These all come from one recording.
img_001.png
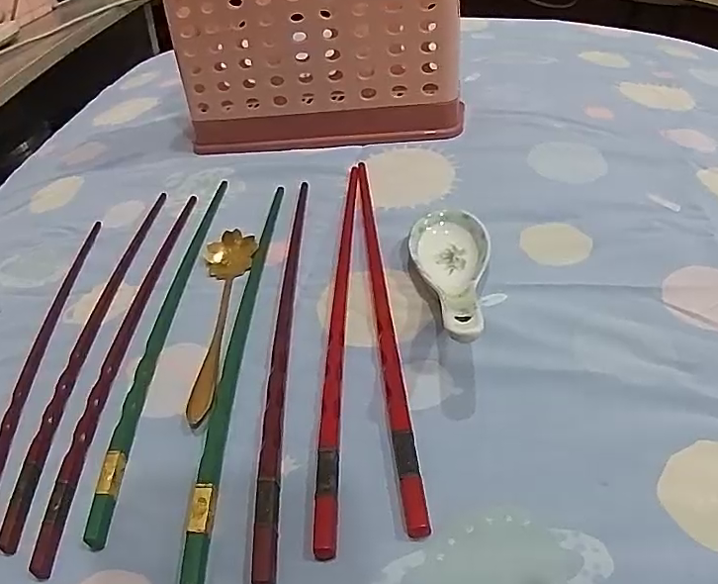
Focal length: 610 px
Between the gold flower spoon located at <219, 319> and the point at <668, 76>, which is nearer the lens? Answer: The gold flower spoon located at <219, 319>.
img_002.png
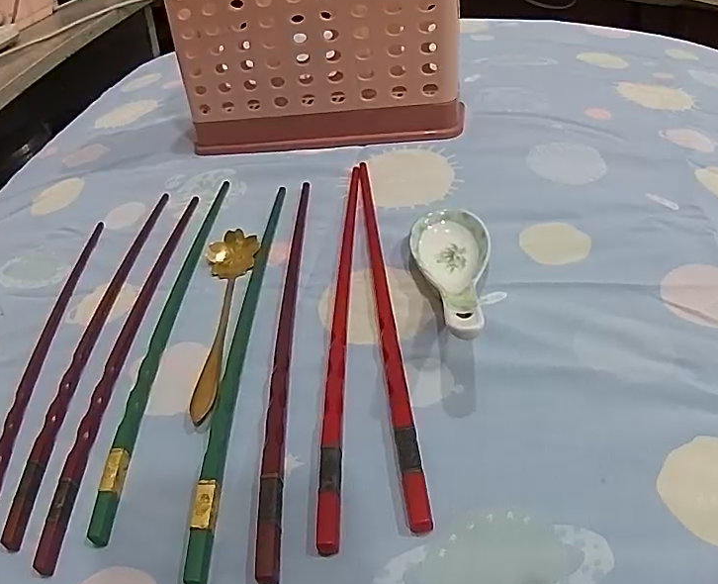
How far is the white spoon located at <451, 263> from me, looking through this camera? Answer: 28.3 centimetres.
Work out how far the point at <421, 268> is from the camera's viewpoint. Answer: 27.5 centimetres.
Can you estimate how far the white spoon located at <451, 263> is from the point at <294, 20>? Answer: 19.0 centimetres.
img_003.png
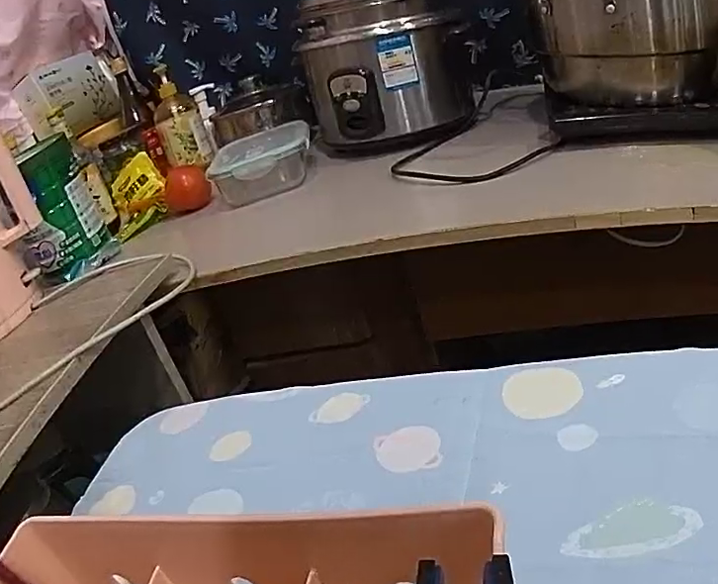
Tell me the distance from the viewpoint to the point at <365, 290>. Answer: 79.7 centimetres.
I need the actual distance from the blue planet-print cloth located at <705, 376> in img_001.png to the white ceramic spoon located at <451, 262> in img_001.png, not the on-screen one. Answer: 12.4 centimetres.
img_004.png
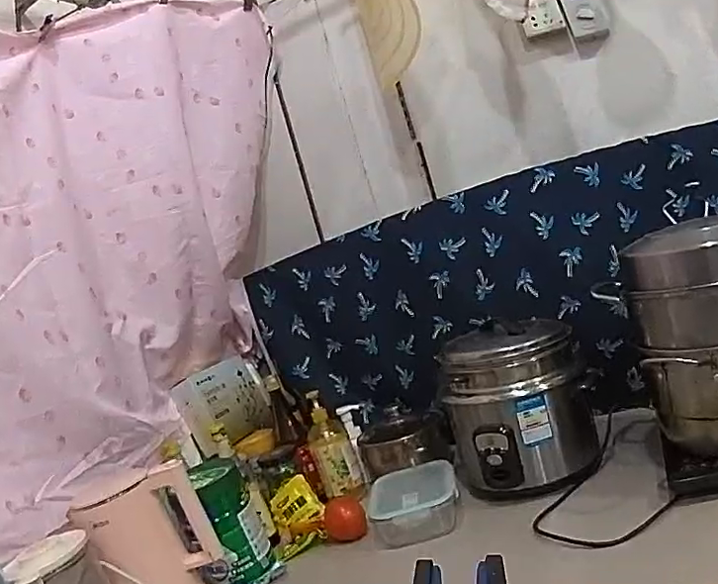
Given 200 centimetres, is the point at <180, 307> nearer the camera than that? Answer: Yes.
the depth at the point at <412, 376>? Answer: 131.8 centimetres.
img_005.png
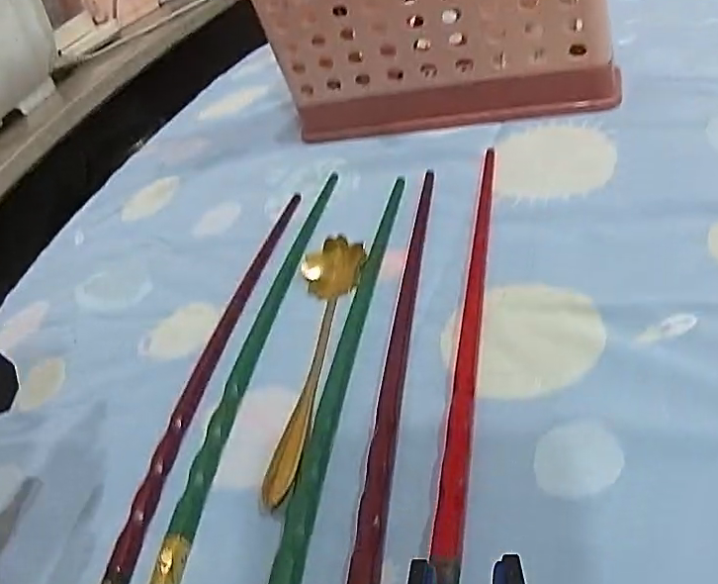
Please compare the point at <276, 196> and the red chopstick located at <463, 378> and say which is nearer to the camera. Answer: The red chopstick located at <463, 378>.
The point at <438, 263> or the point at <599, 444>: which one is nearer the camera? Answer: The point at <599, 444>.
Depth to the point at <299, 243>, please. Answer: 27.7 centimetres.
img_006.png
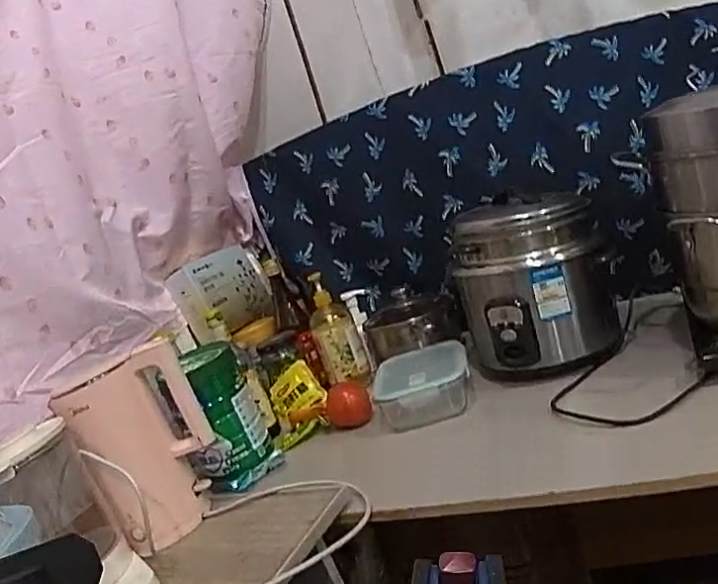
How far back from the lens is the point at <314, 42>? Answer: 131.2 centimetres.
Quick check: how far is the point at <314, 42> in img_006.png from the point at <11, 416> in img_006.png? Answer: 98.3 centimetres.
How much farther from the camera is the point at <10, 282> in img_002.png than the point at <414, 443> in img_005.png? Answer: 16.9 centimetres.
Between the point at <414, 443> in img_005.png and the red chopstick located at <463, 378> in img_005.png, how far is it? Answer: 2.6 centimetres.
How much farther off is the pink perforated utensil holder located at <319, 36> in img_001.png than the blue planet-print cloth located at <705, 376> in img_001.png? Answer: 13.6 centimetres.
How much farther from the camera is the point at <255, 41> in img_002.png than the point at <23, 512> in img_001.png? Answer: 15.0 centimetres.
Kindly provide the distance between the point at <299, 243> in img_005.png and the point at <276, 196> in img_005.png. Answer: 5.9 centimetres.
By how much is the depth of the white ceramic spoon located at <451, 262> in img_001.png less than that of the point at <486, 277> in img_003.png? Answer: 43.2 centimetres.
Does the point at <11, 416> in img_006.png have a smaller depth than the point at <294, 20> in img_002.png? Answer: No.
